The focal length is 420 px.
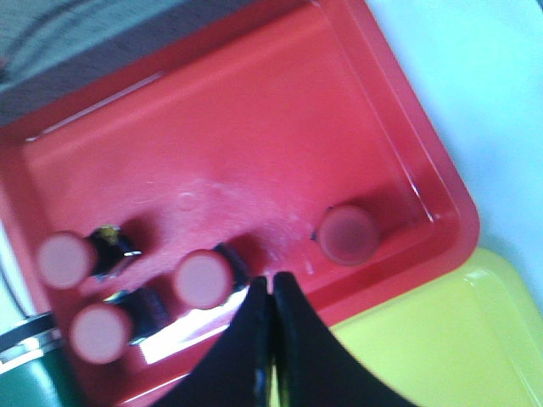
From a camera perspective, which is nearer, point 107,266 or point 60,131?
point 107,266

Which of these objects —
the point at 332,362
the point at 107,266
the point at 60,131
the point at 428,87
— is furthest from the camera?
the point at 60,131

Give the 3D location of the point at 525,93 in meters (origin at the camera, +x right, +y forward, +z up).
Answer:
(0.195, 0.320, 0.076)

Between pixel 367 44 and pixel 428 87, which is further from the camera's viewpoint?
pixel 428 87

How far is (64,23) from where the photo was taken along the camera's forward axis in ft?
0.851

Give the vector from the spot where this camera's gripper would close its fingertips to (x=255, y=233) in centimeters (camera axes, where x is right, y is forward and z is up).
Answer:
(-1.3, 21.6, 0.0)

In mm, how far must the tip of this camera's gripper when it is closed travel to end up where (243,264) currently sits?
206

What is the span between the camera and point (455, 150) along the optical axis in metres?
0.322

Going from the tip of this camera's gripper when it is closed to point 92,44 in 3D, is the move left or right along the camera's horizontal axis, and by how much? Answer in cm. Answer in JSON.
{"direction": "left", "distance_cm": 11.1}

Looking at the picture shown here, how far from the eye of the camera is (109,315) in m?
0.263

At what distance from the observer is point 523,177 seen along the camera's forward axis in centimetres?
31.6

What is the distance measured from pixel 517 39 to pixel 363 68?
12.2 cm

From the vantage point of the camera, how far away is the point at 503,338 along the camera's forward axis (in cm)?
30.6

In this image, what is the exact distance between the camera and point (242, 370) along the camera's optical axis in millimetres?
70

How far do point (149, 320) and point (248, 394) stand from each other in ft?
0.861

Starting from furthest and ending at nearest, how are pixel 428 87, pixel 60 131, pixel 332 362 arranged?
pixel 60 131, pixel 428 87, pixel 332 362

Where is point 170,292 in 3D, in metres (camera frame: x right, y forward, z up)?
(-0.078, 0.334, -0.079)

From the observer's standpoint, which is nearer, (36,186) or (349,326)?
(349,326)

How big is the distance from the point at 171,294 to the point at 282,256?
9.3 centimetres

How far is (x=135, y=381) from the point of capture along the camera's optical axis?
1.066 feet

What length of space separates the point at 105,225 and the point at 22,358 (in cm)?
11.0

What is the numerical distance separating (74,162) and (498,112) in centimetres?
34.0

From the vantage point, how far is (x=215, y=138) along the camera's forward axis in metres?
0.340

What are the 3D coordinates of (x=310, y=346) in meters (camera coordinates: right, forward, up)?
(0.008, 0.077, -0.028)

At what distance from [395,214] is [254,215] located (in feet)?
0.361

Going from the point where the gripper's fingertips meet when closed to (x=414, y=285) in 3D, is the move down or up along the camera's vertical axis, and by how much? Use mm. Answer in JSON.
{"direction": "down", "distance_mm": 31}

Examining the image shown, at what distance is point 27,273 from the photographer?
32.0 centimetres
